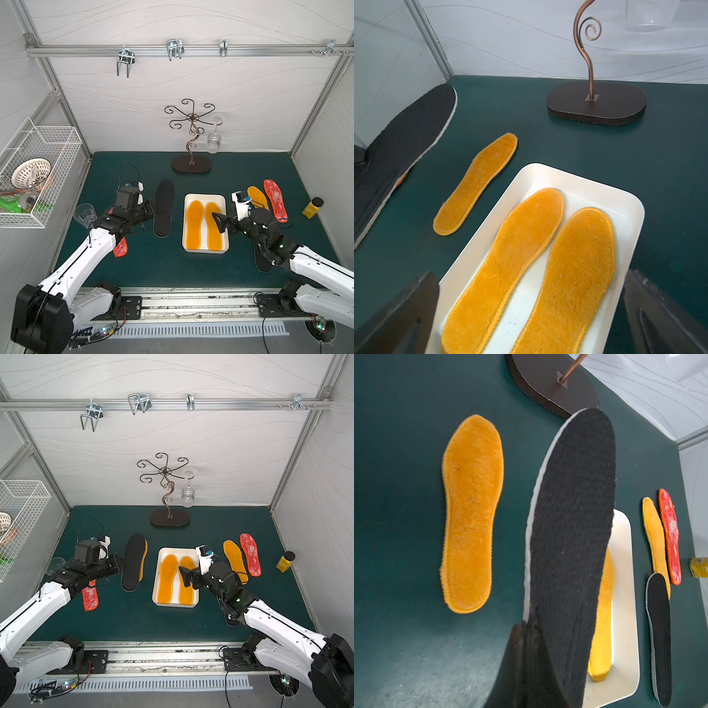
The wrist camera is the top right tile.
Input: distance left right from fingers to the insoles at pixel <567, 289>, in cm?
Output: right 4.7 centimeters
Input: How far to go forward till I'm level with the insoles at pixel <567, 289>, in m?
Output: 0.096 meters
